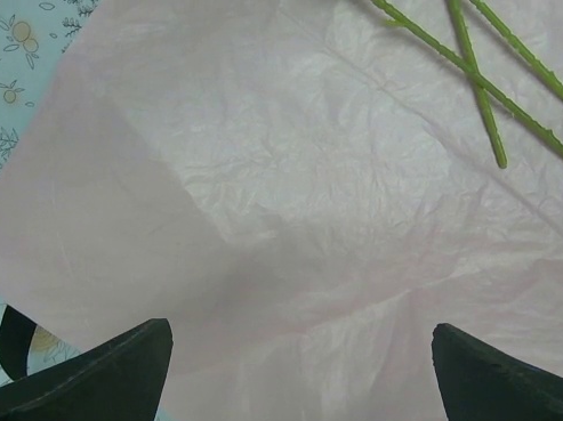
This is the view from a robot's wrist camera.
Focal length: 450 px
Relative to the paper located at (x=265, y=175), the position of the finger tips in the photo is lower.
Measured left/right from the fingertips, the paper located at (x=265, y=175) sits 0.026 m to the left.
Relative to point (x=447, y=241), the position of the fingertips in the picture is lower.
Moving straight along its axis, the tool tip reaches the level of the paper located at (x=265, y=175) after 0.163 m.
